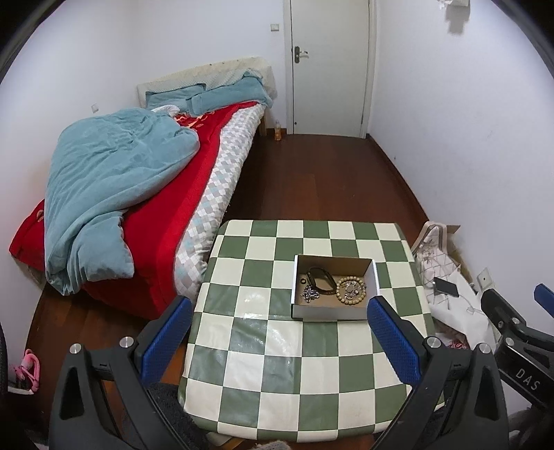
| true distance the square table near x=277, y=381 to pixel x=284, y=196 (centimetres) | 123.0 |
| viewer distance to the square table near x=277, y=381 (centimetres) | 33.6 |
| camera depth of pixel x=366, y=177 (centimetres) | 160.5 |
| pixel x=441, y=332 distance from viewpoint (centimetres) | 62.1 |
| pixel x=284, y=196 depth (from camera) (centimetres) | 143.8 |
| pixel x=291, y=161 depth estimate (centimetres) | 177.2 |
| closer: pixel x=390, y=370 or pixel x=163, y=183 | pixel x=390, y=370 |
